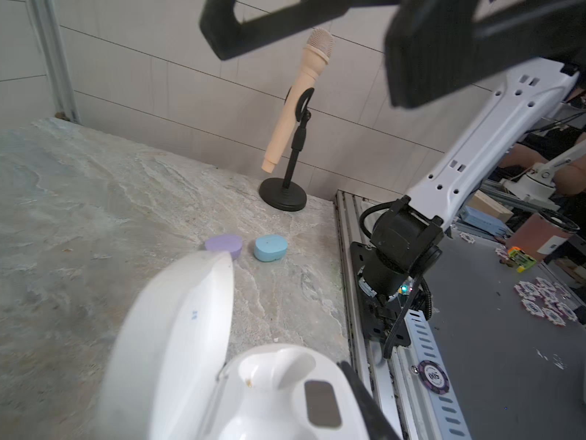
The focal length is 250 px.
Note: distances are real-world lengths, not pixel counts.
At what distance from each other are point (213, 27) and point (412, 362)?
40.4 cm

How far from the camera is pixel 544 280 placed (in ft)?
2.035

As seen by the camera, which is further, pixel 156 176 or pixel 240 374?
pixel 156 176

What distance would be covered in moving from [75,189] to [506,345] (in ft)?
2.561

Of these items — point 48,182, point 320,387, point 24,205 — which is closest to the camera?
point 320,387

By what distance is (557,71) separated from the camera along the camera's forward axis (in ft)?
0.903

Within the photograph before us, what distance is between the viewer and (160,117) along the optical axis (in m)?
0.628

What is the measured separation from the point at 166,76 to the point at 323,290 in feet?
1.881

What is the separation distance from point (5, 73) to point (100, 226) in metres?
0.414

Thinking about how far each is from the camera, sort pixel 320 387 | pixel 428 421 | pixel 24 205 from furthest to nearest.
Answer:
pixel 24 205 → pixel 428 421 → pixel 320 387

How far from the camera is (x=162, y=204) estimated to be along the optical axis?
44.7 centimetres

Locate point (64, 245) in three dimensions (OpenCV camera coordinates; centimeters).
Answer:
(-32.0, 3.3, 32.7)

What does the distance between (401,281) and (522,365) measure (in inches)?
9.22

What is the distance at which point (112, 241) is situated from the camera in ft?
1.163

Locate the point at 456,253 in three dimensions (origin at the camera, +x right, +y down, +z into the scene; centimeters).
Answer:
(39.4, 7.8, 60.8)

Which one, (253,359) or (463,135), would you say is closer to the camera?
(253,359)

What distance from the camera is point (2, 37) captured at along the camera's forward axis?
0.467 meters

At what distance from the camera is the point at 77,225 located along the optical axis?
1.174 ft

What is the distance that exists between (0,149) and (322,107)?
2.091 feet

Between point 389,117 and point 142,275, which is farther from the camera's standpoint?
point 389,117

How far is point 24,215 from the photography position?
0.344 m

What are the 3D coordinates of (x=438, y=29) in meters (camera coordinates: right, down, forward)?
(0.027, -0.033, 0.049)

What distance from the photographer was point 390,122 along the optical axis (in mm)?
595
